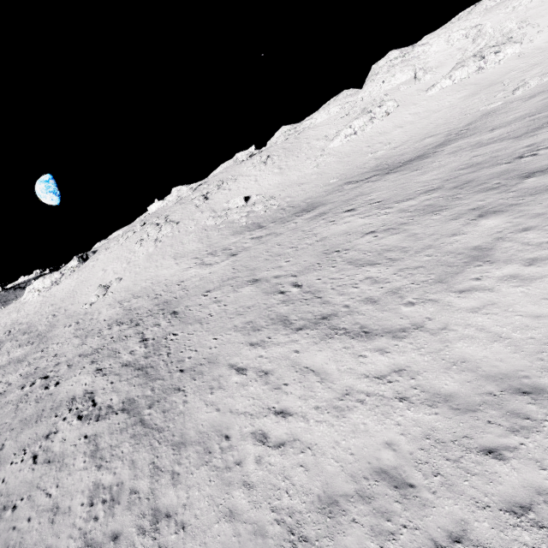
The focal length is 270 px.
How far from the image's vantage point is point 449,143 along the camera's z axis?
2725 centimetres

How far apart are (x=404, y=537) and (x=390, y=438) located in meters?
2.09

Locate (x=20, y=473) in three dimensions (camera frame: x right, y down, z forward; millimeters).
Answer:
(-11068, 8716, 11945)

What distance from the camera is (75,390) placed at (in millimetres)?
16344

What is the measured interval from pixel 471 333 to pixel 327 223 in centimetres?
1479

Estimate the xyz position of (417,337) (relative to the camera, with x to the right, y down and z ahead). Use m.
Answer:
(5.20, 2.31, 9.94)

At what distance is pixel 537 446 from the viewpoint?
6.16 meters

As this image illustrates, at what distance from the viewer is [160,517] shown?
820 centimetres

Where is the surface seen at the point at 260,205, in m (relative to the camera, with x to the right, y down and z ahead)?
(-1.77, -9.21, 36.62)

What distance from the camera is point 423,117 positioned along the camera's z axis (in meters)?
37.5

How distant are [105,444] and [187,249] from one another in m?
25.6

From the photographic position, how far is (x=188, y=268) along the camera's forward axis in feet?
97.0

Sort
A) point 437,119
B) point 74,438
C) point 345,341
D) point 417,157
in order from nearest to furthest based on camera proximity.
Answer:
1. point 345,341
2. point 74,438
3. point 417,157
4. point 437,119

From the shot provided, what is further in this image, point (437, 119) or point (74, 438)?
point (437, 119)

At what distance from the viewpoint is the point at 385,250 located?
15.3 m

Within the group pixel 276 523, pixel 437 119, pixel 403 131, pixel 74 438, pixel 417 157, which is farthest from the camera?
pixel 403 131

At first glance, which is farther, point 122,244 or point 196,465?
point 122,244

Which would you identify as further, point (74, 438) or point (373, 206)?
point (373, 206)

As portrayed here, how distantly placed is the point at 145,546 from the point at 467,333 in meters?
11.6

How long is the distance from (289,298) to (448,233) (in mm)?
8839

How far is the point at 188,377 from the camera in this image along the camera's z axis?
13.3m

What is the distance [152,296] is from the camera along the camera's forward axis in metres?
26.7

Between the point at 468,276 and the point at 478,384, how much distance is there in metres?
4.97
